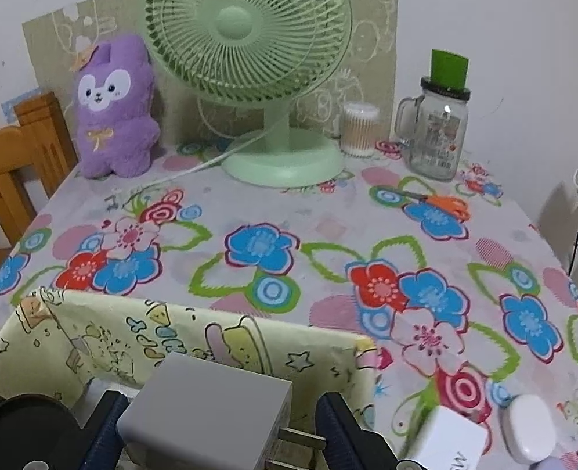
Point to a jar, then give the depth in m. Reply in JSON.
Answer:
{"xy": [437, 131], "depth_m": 0.456}

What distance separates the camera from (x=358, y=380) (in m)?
0.140

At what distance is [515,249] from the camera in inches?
15.00

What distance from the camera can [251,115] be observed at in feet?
1.874

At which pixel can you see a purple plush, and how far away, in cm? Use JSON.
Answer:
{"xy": [115, 106], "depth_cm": 43.9}

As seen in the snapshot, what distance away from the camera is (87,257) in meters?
0.344

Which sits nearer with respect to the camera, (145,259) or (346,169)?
(145,259)

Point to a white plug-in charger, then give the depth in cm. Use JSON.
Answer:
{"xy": [207, 433], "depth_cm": 8.5}

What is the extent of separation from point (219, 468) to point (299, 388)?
0.101 metres

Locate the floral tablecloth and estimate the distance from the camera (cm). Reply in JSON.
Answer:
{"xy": [265, 258], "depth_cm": 34.4}

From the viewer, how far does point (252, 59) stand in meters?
0.324

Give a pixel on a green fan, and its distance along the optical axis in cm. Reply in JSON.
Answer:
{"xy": [255, 48], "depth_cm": 31.5}

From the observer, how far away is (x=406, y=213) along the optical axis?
0.417 meters

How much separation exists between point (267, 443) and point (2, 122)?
0.719 m

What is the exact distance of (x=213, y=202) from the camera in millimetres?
424

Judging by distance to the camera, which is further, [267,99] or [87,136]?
[87,136]

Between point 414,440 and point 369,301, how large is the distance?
0.413 ft

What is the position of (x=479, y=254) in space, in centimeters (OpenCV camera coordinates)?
(21.6, 1.2, 36.5)

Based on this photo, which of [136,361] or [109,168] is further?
[109,168]

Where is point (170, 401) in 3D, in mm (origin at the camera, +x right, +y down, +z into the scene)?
(-35, 49, 94)

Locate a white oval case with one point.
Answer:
[527, 426]

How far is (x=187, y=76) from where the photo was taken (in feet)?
1.184

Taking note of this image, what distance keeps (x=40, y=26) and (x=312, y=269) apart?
1.883 feet
